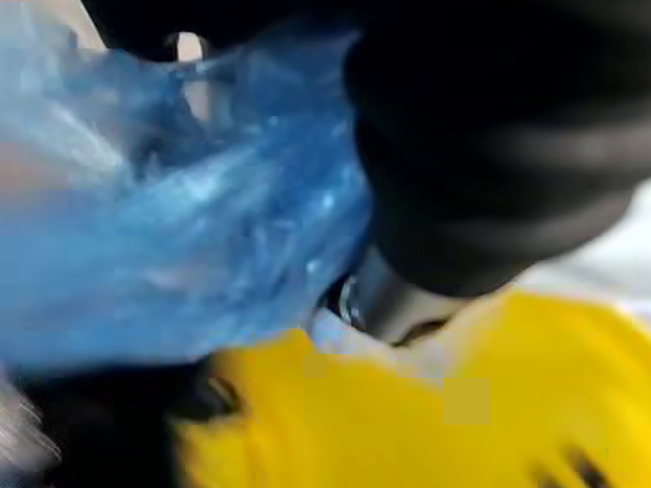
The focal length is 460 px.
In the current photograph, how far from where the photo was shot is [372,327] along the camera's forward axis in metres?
0.108

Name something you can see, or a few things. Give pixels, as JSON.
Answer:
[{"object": "blue bag", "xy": [99, 230]}]

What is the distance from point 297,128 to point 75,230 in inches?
2.07

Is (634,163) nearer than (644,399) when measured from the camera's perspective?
Yes

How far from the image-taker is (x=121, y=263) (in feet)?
0.331

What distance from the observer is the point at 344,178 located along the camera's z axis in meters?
0.094

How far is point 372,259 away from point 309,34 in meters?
0.044

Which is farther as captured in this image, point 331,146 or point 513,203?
point 331,146

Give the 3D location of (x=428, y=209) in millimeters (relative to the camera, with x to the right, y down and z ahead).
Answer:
(16, -5, 70)

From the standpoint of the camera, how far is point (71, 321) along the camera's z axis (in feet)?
0.347

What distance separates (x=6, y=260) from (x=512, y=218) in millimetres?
106

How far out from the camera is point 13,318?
0.105 metres

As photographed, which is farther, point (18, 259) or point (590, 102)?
point (18, 259)

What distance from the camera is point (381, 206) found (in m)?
0.078

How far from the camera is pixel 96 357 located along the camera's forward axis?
12.6 centimetres

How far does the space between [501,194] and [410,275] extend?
0.093ft

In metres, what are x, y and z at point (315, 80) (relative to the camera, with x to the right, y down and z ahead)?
(-0.002, -0.031, 0.086)

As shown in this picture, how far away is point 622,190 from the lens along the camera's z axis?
6.1 centimetres
